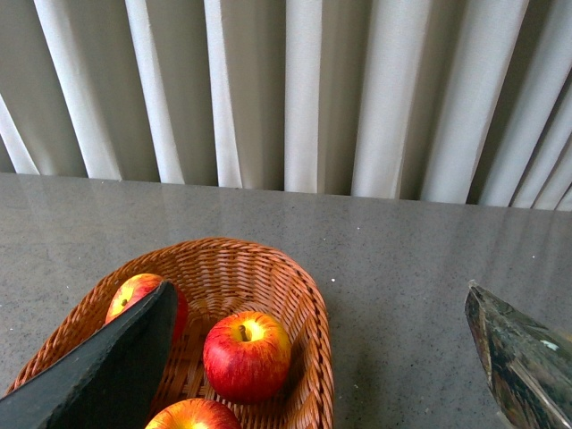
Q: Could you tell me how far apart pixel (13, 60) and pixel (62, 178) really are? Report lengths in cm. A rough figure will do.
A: Estimated: 23 centimeters.
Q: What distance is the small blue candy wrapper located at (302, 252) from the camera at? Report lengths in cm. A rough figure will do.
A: No small blue candy wrapper in view, so I can't say.
